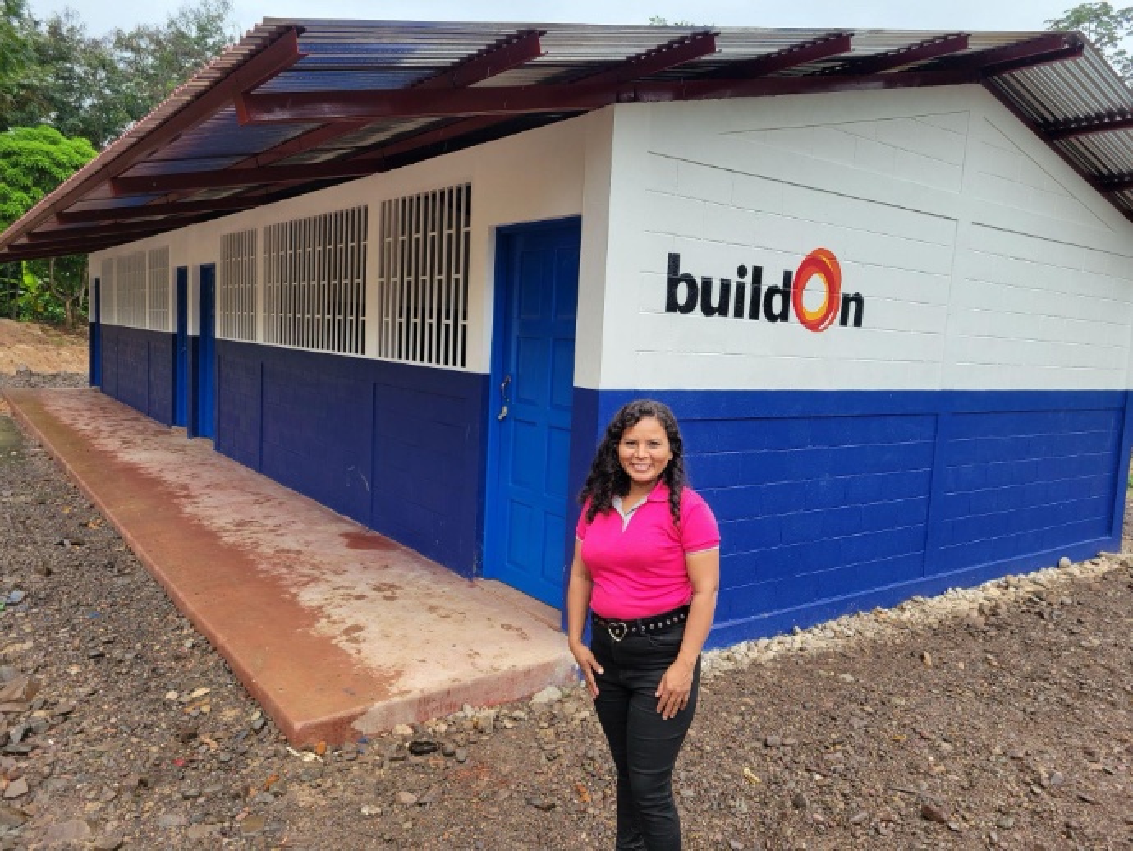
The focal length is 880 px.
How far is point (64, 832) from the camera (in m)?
2.998
